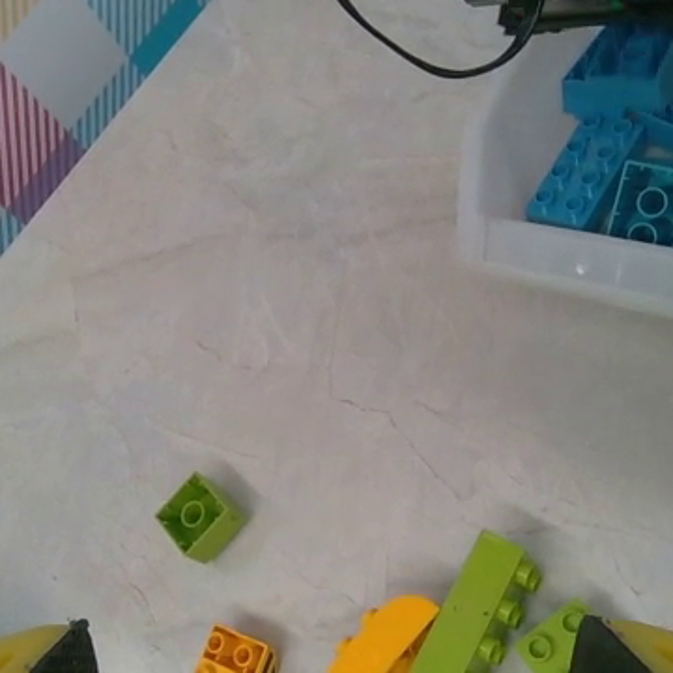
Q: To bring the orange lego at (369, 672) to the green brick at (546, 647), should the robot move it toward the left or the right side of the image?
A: Right.
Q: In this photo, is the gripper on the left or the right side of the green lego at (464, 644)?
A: Left.
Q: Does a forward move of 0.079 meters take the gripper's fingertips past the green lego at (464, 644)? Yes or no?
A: No.
